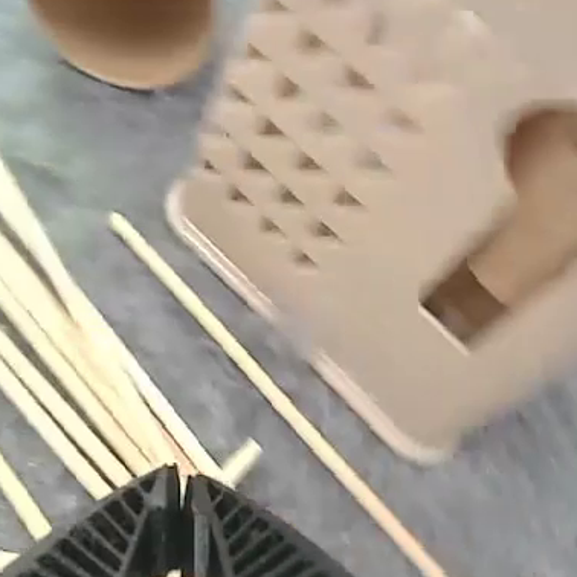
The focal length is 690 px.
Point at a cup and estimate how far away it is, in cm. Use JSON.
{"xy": [124, 23], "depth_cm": 29.5}
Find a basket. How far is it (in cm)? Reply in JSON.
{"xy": [422, 215], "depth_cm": 19.6}
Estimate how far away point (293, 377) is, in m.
0.250
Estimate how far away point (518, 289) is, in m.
0.193
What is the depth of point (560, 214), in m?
0.174
